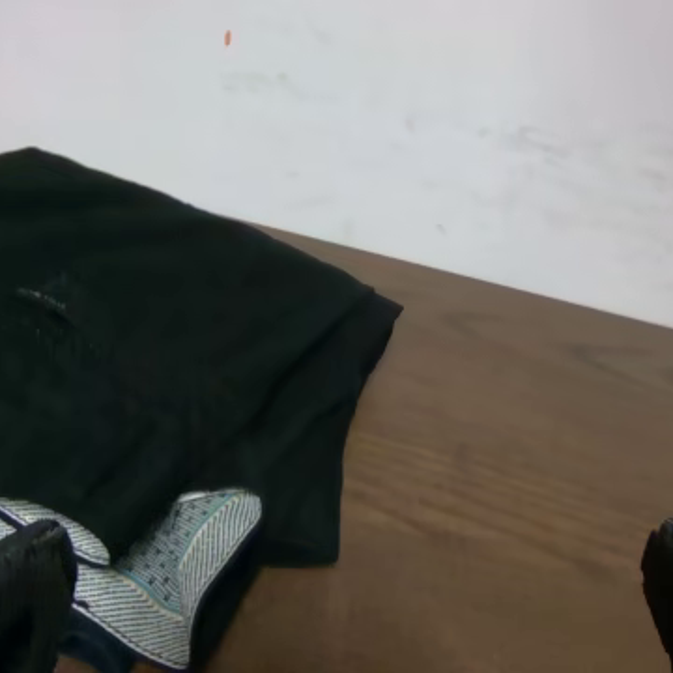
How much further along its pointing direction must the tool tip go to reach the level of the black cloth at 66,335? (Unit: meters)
0.18 m
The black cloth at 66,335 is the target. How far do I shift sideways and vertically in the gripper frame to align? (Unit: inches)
Left: 5 in, down: 2 in
